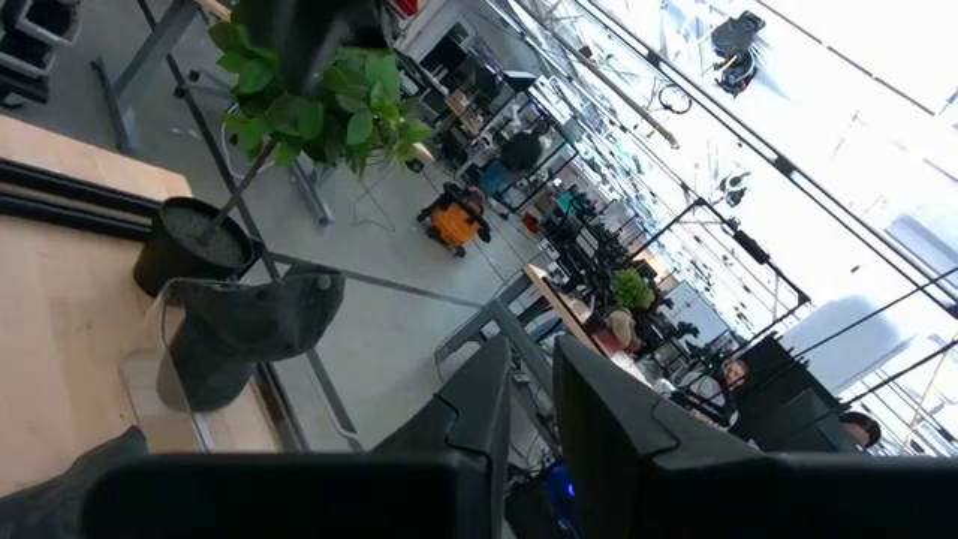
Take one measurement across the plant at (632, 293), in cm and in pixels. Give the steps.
Real size ≈ 21.8 cm
Edge pixels: (632, 268), (632, 307)
Apparent size = 307 − 268 = 39 px
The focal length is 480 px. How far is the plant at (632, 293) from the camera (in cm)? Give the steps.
Distance = focal length × real size ÷ apparent size = 480 × 21.8 ÷ 39 = 268.3 cm
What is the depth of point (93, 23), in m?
2.673
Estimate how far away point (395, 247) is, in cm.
382.4
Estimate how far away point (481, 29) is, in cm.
479.8
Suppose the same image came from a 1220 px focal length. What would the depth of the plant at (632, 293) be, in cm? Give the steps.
Distance = focal length × real size ÷ apparent size = 1220 × 21.8 ÷ 39 = 681.9 cm
